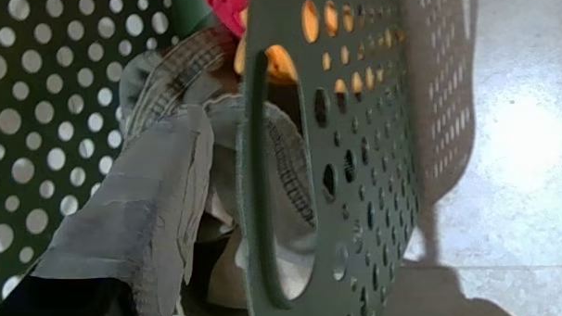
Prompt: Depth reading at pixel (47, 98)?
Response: 493mm

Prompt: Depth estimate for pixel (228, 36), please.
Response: 473mm

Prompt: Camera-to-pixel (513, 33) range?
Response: 492mm

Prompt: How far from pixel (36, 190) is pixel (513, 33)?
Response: 407mm

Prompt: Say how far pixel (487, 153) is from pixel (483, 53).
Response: 91mm

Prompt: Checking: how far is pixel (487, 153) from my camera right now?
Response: 523mm

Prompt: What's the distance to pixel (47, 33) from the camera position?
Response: 491mm

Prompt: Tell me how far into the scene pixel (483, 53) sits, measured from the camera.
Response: 507mm

